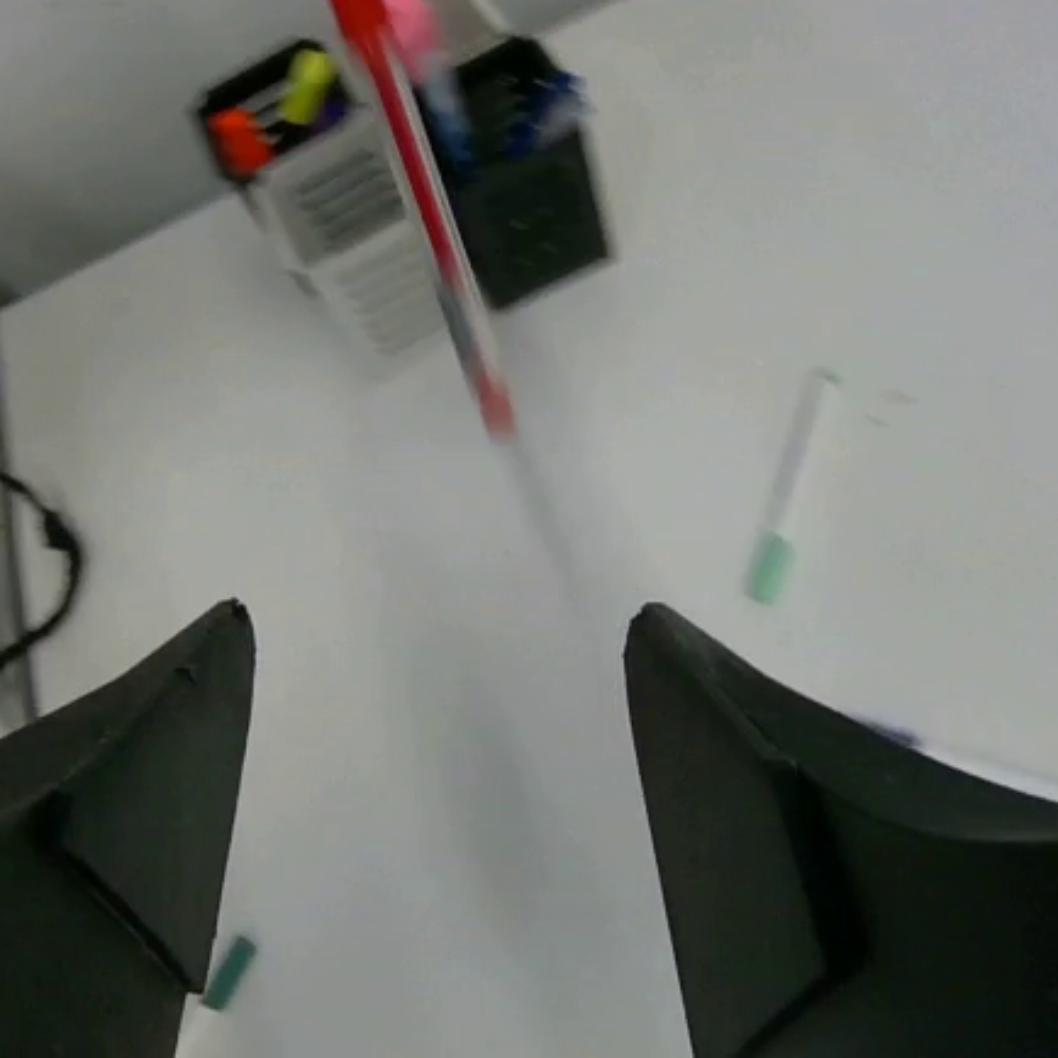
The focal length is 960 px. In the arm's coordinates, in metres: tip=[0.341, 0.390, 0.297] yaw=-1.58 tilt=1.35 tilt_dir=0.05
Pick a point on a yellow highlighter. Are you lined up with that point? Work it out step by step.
Yellow highlighter: pixel (308, 86)
Where the gripper would land if lowered straight down: (647, 856)
Error right in the image ≈ -0.128 m
Error up in the image ≈ 0.379 m
Image right, in the arm's axes = (cos(yaw), sin(yaw)) = (cos(-1.58), sin(-1.58)) = (-0.009, -1.000)
Image up, in the arm's axes = (-sin(yaw), cos(yaw)) = (1.000, -0.009)
Move = error right * image right + error up * image up = -0.128 * (-0.009, -1.000) + 0.379 * (1.000, -0.009) = (0.380, 0.125) m
Target = tip + move = (0.341, 0.390) + (0.380, 0.125) = (0.721, 0.515) m
Distance to move = sqrt(0.380^2 + 0.125^2) = 0.400 m
Lined up (within 0.02 m)? 0.400 >= 0.02, so no
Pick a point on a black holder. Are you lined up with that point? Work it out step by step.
Black holder: pixel (537, 218)
Where the gripper would land if lowered straight down: (647, 856)
Error right in the image ≈ -0.018 m
Error up in the image ≈ 0.305 m
Image right, in the arm's axes = (cos(yaw), sin(yaw)) = (cos(-1.58), sin(-1.58)) = (-0.009, -1.000)
Image up, in the arm's axes = (-sin(yaw), cos(yaw)) = (1.000, -0.009)
Move = error right * image right + error up * image up = -0.018 * (-0.009, -1.000) + 0.305 * (1.000, -0.009) = (0.305, 0.015) m
Target = tip + move = (0.341, 0.390) + (0.305, 0.015) = (0.646, 0.405) m
Distance to move = sqrt(0.305^2 + 0.015^2) = 0.305 m
Lined up (within 0.02 m)? 0.305 >= 0.02, so no
